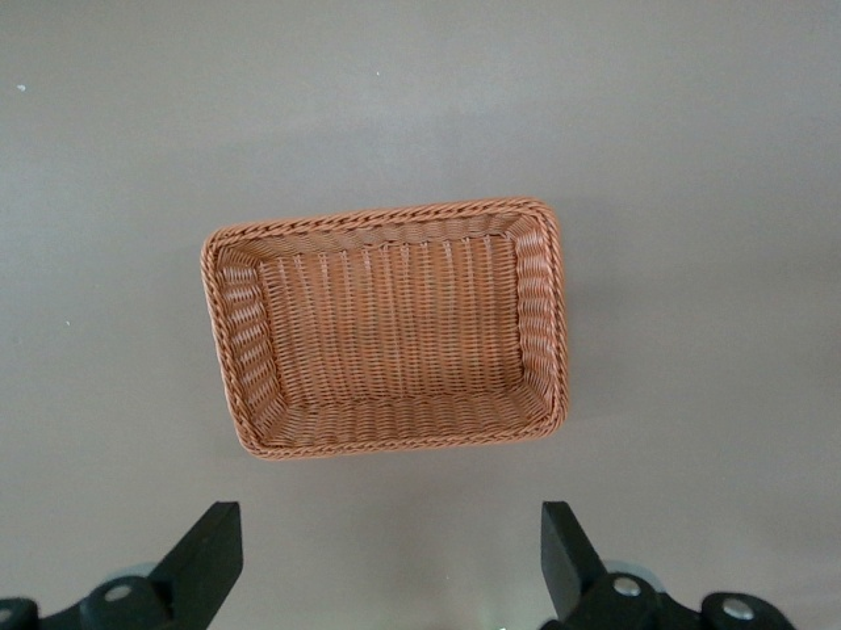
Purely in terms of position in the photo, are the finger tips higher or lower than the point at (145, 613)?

Higher.

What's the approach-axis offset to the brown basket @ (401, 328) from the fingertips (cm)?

Approx. 39.1 cm.

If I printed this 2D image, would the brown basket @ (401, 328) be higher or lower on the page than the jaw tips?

Higher.

